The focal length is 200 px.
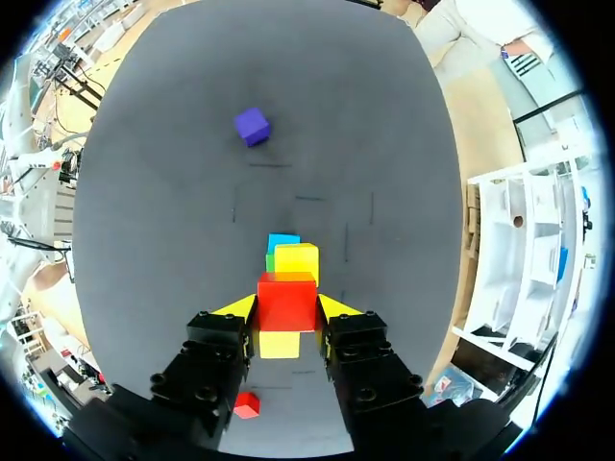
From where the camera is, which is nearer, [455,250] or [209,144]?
[209,144]

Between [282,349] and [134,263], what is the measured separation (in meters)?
0.226

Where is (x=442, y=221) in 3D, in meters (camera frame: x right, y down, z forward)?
(0.222, -0.004, 0.245)

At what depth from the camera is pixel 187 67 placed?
0.221 meters

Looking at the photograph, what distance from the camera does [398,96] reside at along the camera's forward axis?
0.808 feet

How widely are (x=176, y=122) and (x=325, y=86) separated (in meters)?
0.213

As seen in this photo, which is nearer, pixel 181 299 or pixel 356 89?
pixel 181 299

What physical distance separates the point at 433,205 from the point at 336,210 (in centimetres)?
15.5

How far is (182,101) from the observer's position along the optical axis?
0.220 m

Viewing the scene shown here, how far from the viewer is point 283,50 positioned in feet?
0.768

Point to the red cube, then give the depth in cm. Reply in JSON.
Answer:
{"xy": [287, 300], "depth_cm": 9.7}

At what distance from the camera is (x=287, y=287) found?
9.8 centimetres

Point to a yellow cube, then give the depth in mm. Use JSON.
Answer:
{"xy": [297, 258], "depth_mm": 138}

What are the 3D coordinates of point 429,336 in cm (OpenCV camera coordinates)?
(22.1, 18.6, 24.0)

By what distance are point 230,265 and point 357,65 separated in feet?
1.156

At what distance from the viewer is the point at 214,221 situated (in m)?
0.221

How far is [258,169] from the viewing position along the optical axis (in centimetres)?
22.7

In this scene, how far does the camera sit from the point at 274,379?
0.725 feet
